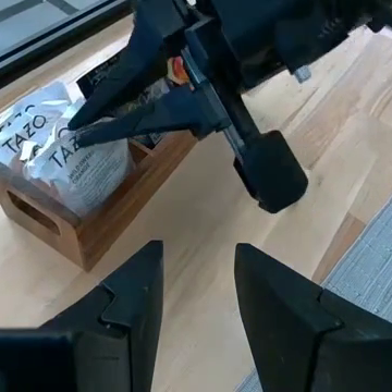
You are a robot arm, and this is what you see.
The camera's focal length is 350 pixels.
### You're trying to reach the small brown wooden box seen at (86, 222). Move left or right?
left

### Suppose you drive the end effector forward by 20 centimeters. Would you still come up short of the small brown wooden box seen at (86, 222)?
no

